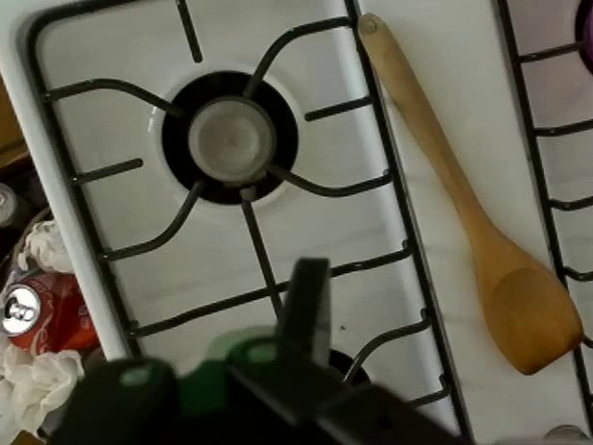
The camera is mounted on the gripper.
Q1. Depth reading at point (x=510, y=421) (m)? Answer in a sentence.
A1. From the viewpoint of this photo, point (x=510, y=421) is 0.569 m away.

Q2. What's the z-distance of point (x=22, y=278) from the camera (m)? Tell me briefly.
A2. Point (x=22, y=278) appears at a camera distance of 0.794 m.

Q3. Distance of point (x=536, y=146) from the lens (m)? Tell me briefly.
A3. The camera sees point (x=536, y=146) at a depth of 0.529 m.

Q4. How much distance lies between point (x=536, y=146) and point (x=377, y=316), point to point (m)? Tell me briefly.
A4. Going straight from point (x=536, y=146) to point (x=377, y=316) covers 0.186 m.

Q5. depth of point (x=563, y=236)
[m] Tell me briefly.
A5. Looking through the camera, point (x=563, y=236) is about 0.545 m away.

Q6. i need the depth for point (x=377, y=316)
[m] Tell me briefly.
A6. Point (x=377, y=316) sits 0.569 m from the camera.

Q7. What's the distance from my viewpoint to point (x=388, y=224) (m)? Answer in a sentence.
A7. The distance from the camera to point (x=388, y=224) comes out to 0.548 m.

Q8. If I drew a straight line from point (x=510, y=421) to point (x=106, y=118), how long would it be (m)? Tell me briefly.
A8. The distance of point (x=510, y=421) from point (x=106, y=118) is about 0.397 m.

